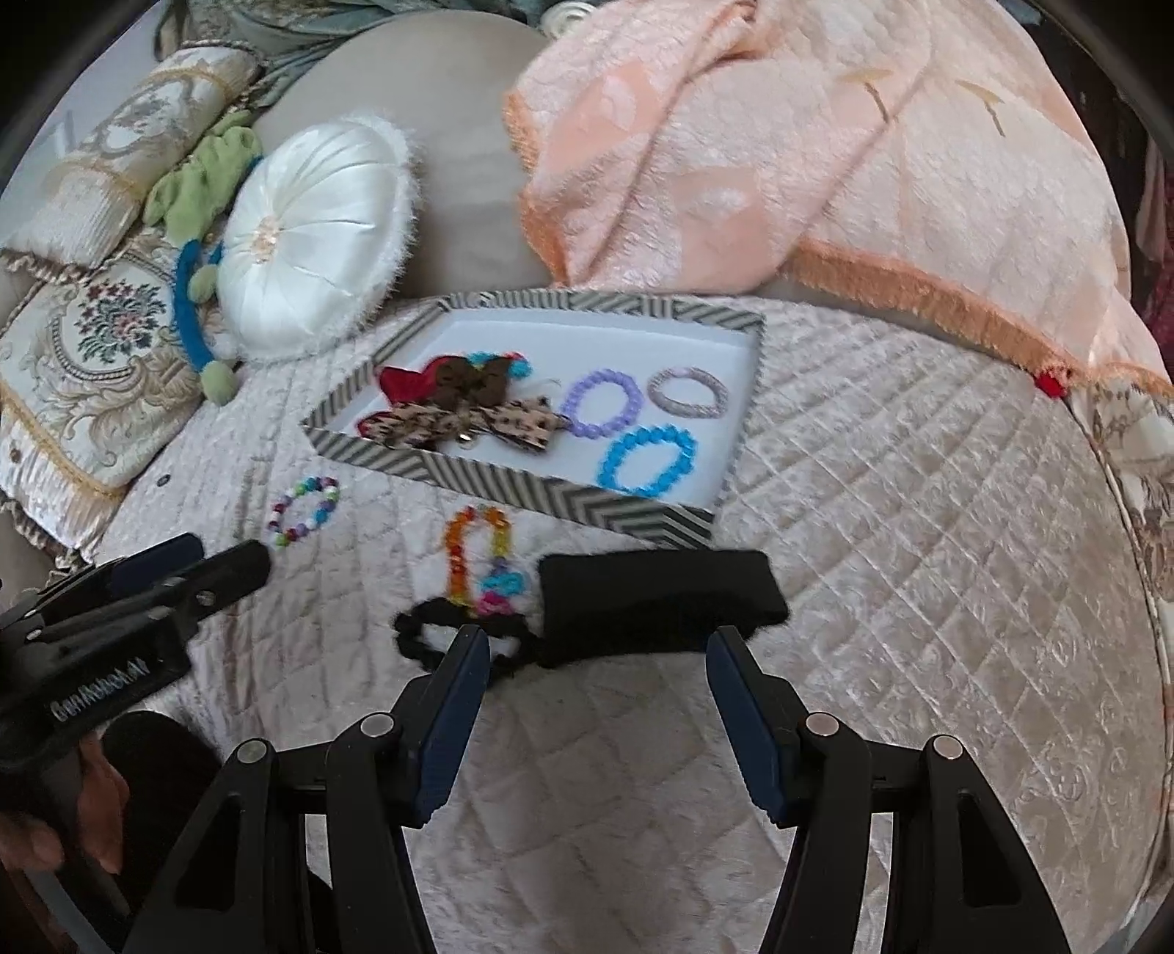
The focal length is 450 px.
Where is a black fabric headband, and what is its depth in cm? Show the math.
Pixel: (659, 596)
Opposite edges: (544, 611), (777, 588)
Span in the image = √((777 − 544)² + (611 − 588)²) = 234 px
Physical span ≈ 10.3 cm
Depth = focal length × physical span / span in the image = 450 × 10.3 / 234 = 19.8 cm
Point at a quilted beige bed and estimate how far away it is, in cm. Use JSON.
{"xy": [916, 558], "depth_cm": 21.5}
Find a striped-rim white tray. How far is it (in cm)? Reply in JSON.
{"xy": [515, 489], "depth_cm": 25.5}
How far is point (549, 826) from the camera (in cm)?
15.6
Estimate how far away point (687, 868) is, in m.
0.138
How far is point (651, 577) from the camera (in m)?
0.192
